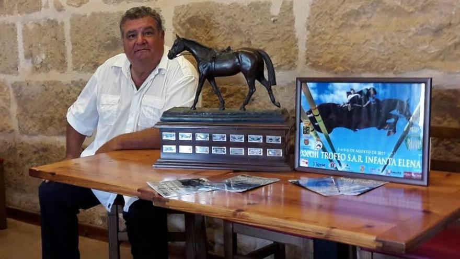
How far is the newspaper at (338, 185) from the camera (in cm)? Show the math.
Endpoints: (290, 182), (386, 182)
True span ≈ 24.4 cm
Span in the image = 386 − 290 = 96 px
Focal length ≈ 530 px
Depth = focal length × true span / span in the image = 530 × 24.4 / 96 = 134.7 cm
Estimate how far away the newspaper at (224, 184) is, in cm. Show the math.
Endpoints: (153, 189), (279, 180)
True span ≈ 32.6 cm
Span in the image = √((279 − 153)² + (189 − 180)²) = 126 px
Depth = focal length × true span / span in the image = 530 × 32.6 / 126 = 137.1 cm
